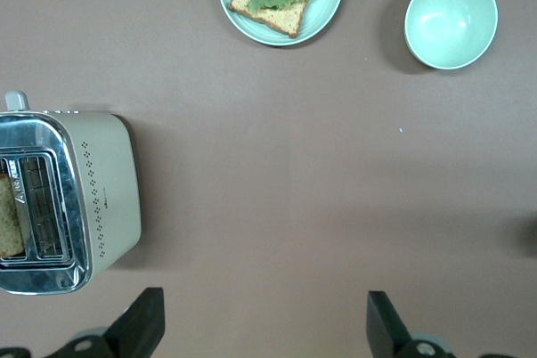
Which direction, left or right, aligns the end effector with the toaster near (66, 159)?
Answer:
Left.
Is the gripper going to be short of the toaster even after moving 100 millimetres in the direction it points?
Answer:
Yep.
